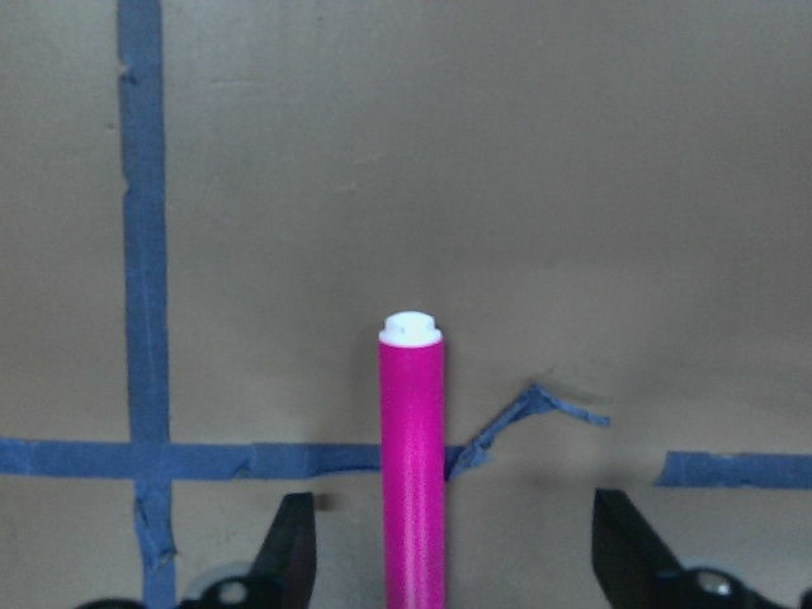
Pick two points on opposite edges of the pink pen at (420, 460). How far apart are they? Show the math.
Real size ≈ 1.5 cm
Endpoints: (383, 460), (443, 460)
Size in the image = 443 − 383 = 60 px
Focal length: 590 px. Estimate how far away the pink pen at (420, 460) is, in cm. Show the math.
Depth = focal length × real size ÷ size in the image = 590 × 1.5 ÷ 60 = 14.8 cm
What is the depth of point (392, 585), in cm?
15.2
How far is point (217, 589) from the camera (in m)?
0.107
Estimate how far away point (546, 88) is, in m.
0.142
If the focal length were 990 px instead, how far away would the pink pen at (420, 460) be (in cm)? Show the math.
Depth = focal length × real size ÷ size in the image = 990 × 1.5 ÷ 60 = 24.8 cm
